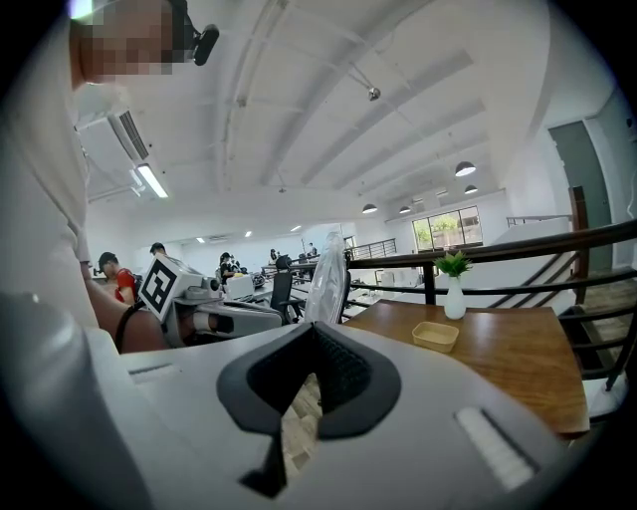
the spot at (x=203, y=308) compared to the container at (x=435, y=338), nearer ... The spot at (x=203, y=308).
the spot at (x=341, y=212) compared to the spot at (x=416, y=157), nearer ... The spot at (x=416, y=157).
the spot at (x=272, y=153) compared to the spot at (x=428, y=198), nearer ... The spot at (x=272, y=153).
